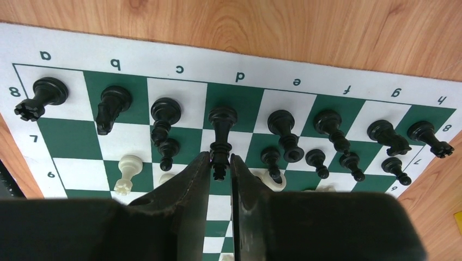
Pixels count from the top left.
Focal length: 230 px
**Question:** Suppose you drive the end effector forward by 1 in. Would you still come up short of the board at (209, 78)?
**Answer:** Yep.

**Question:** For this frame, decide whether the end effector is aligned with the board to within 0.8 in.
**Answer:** Nope.

